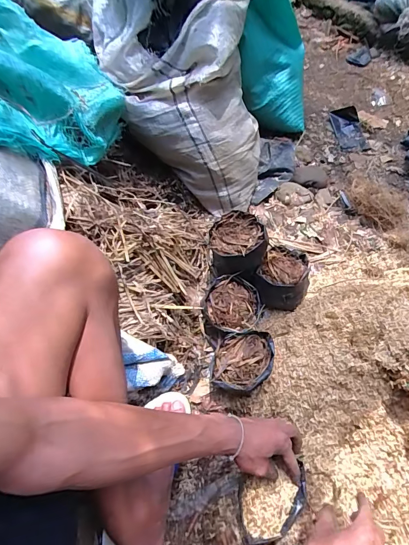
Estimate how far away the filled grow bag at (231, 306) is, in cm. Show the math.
Opposite edges: (217, 279), (217, 344)
Physical size ≈ 13.5 cm
Apparent size = 344 − 279 = 65 px
Focal length ≈ 340 px
Depth = focal length × physical size / apparent size = 340 × 13.5 / 65 = 70.6 cm
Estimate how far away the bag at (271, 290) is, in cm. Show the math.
Opposite edges: (261, 302), (308, 261)
Physical size ≈ 13.3 cm
Apparent size = √((308 − 261)² + (302 − 261)²) = 62 px
Depth = focal length × physical size / apparent size = 340 × 13.3 / 62 = 72.9 cm
